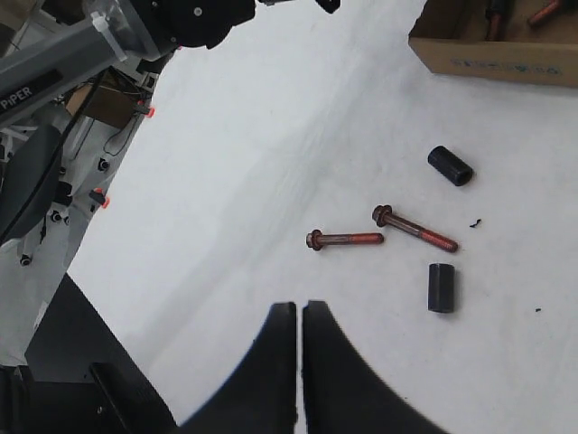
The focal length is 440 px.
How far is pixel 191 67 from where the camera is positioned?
0.685 m

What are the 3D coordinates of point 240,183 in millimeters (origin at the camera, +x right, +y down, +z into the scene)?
(-67, -16, 522)

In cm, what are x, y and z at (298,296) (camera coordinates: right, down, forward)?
(0.1, 9.2, 41.6)

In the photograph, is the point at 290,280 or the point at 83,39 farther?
the point at 290,280

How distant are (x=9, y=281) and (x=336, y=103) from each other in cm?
260.9

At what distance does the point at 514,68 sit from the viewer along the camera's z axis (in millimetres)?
328

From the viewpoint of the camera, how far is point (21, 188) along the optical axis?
1.858 m

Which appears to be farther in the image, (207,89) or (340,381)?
(207,89)

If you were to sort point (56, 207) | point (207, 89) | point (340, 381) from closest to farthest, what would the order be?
point (340, 381)
point (207, 89)
point (56, 207)

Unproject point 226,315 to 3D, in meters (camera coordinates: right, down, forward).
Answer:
(-0.075, 0.124, 0.468)

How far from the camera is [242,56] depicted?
60.4cm

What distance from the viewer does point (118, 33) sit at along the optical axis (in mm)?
320

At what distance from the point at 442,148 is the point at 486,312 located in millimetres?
128

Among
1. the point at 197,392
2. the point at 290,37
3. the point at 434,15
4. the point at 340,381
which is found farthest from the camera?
the point at 290,37

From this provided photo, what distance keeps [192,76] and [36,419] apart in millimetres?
483

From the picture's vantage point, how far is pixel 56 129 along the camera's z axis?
6.635ft

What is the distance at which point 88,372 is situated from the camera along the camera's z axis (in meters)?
0.584

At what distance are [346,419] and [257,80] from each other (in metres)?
0.535

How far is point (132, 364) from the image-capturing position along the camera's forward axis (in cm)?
54.3

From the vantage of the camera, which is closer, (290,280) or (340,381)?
(340,381)

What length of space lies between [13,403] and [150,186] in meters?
0.308

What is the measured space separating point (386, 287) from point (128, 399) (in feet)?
1.171

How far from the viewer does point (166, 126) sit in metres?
0.678
